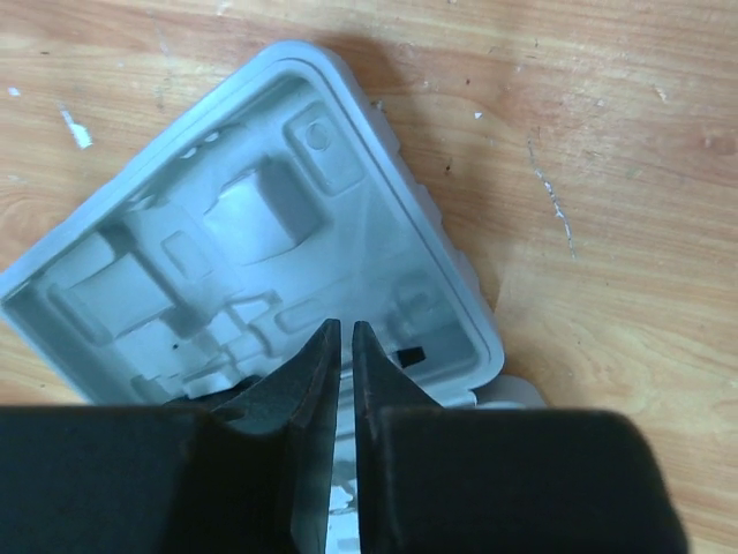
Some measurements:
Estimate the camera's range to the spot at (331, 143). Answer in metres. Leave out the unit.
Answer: 0.143
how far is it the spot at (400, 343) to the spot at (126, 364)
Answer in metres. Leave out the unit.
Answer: 0.129
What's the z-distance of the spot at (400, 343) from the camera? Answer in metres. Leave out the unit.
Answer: 0.169
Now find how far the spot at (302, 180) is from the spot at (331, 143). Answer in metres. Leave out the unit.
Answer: 0.016
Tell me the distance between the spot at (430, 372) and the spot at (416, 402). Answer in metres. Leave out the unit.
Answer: 0.080
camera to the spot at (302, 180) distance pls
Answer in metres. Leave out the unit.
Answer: 0.150
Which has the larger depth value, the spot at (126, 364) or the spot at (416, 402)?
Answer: spot at (126, 364)
